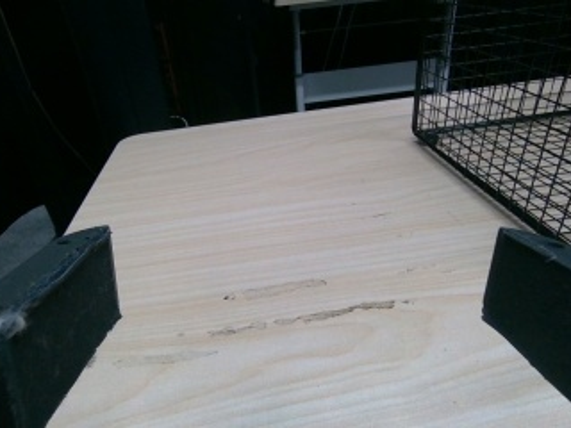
[INFO] pixel (363, 393) observed depth (cm): 16
[INFO] pixel (181, 72) camera distance (cm): 159
[INFO] pixel (222, 330) range from camera (cm): 20
[INFO] pixel (54, 289) distance from lens (cm): 6
[INFO] straight-line distance pixel (54, 289) to pixel (97, 57) (cm): 125
[INFO] spatial distance pixel (363, 393) to pixel (420, 295) (cm): 7
[INFO] deeper of pixel (97, 57) and pixel (420, 295): pixel (97, 57)
[INFO] line length pixel (181, 72) to pixel (297, 280) (cm): 156
